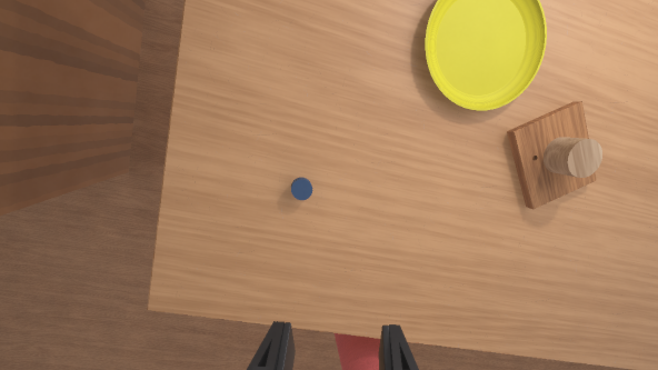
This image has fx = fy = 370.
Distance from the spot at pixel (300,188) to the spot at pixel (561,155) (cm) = 33
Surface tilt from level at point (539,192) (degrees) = 0
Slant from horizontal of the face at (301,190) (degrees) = 0
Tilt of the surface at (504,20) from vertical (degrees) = 90
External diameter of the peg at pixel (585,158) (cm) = 5
